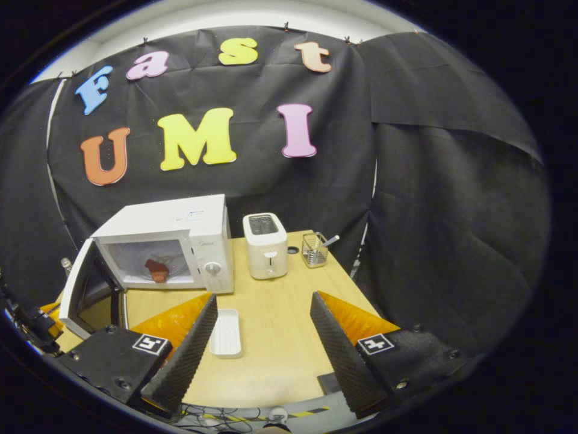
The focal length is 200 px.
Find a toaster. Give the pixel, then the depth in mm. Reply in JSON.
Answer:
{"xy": [265, 245], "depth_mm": 556}

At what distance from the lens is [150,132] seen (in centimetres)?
63.3

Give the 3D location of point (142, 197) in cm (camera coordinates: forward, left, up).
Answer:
(72.2, 68.9, 11.4)

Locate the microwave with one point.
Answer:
(170, 241)

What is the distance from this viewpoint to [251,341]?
0.372m

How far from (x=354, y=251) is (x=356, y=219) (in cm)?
27.5

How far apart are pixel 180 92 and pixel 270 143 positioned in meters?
0.539

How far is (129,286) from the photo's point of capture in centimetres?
44.5

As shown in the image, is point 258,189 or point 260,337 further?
point 258,189

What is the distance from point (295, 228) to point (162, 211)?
0.674 metres

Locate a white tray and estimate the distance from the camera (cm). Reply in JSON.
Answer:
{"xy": [226, 333], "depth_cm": 37.4}

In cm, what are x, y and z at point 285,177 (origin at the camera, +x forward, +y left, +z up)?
(90.5, 1.2, 21.2)

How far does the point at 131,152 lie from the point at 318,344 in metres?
1.081

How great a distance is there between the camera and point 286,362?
319mm

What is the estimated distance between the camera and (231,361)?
30.3cm

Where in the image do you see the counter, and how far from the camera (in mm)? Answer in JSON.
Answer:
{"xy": [279, 361], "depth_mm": 319}

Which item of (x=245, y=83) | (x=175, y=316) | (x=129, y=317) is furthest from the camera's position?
(x=245, y=83)

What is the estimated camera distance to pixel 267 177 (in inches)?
34.65

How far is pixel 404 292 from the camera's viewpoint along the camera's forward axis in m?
0.870

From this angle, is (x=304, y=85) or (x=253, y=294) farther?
(x=304, y=85)

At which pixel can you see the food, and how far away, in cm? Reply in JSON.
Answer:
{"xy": [157, 269], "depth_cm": 50.1}

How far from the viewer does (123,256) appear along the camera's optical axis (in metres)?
0.457
